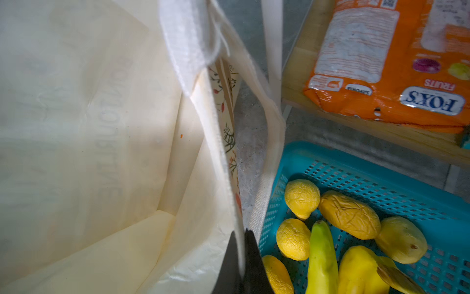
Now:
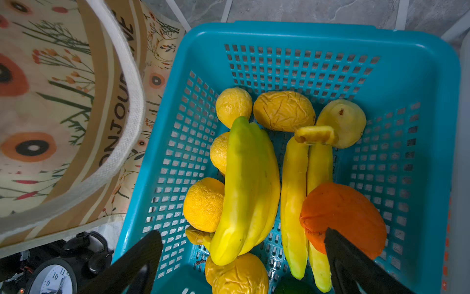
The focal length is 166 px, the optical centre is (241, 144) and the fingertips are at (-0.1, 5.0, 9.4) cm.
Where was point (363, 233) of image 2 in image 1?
out of view
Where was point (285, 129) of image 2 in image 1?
[352, 235]
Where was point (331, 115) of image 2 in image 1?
[401, 241]
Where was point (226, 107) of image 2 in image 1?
[300, 202]
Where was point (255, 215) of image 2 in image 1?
out of view
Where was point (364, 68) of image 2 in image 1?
[432, 213]
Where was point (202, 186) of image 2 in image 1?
[274, 274]
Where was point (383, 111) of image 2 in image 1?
[446, 248]
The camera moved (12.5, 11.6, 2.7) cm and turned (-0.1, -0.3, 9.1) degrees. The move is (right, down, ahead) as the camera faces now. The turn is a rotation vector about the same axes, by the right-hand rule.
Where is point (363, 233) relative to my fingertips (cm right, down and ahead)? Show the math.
Same point in image 1: out of view, so can't triangulate
Depth ~ 13.3 cm
Right of the camera ~ 9.8 cm
Down from the camera ~ 6.7 cm
From the fingertips = (right, down, depth) - fingertips = (9.8, 6.7, 13.3) - (-0.1, 5.0, 9.4) = (9.9, 1.7, 3.9) cm
Would the fingertips close on that exact spot? no
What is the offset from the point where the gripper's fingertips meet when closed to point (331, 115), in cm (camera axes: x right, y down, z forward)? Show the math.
Same point in image 1: (401, 241)
Lens distortion: small, but non-square pixels can throw off triangulation
Depth ~ 18.9 cm
Right of the camera ~ 10.2 cm
Down from the camera ~ -3.1 cm
From the fingertips = (right, down, depth) - fingertips = (10.2, -3.1, 18.9) - (-0.1, 5.0, 9.4) = (10.3, -8.1, 9.5) cm
Would the fingertips close on that exact spot? no
